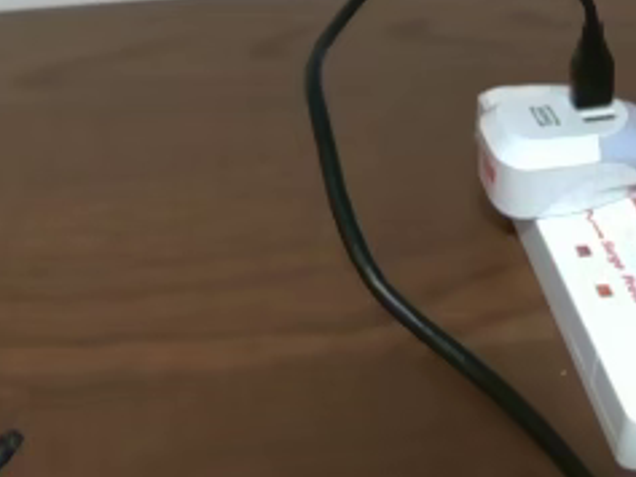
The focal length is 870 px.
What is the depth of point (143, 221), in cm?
40.3
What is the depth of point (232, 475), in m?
0.283
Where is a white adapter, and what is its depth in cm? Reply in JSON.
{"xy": [567, 159], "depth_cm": 34.3}
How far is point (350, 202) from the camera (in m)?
0.408
